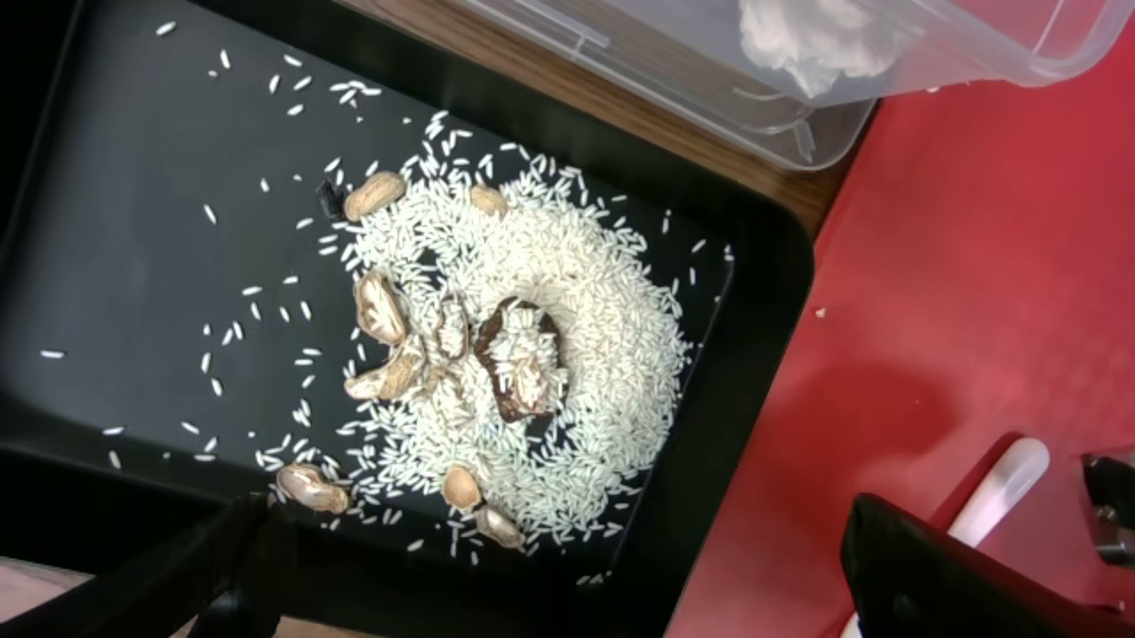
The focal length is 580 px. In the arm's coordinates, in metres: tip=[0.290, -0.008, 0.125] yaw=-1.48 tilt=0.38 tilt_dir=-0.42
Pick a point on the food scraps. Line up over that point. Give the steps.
Food scraps: pixel (506, 355)
Where the gripper would land: (506, 381)
Error right in the image ≈ 0.000 m
Error up in the image ≈ 0.009 m
Image right, in the arm's axes = (cos(yaw), sin(yaw)) = (cos(-1.48), sin(-1.48)) = (0.091, -0.996)
Image up, in the arm's axes = (-sin(yaw), cos(yaw)) = (0.996, 0.091)
Move = error right × image right + error up × image up = 0.000 × (0.091, -0.996) + 0.009 × (0.996, 0.091) = (0.009, 0.001) m
New position = tip + move = (0.290, -0.008) + (0.009, 0.001) = (0.299, -0.007) m
Length of the move = √(0.009² + 0.001²) = 0.009 m
Already lined up (within 0.02 m)? 0.009 < 0.02, so yes
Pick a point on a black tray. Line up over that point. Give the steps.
Black tray: pixel (107, 211)
Where the gripper would land: (506, 381)
Error right in the image ≈ -0.130 m
Error up in the image ≈ 0.056 m
Image right, in the arm's axes = (cos(yaw), sin(yaw)) = (cos(-1.48), sin(-1.48)) = (0.091, -0.996)
Image up, in the arm's axes = (-sin(yaw), cos(yaw)) = (0.996, 0.091)
Move = error right × image right + error up × image up = -0.130 × (0.091, -0.996) + 0.056 × (0.996, 0.091) = (0.044, 0.135) m
New position = tip + move = (0.290, -0.008) + (0.044, 0.135) = (0.334, 0.127) m
Length of the move = √(0.044² + 0.135²) = 0.142 m
Already lined up (within 0.02 m)? 0.142 ≥ 0.02, so no
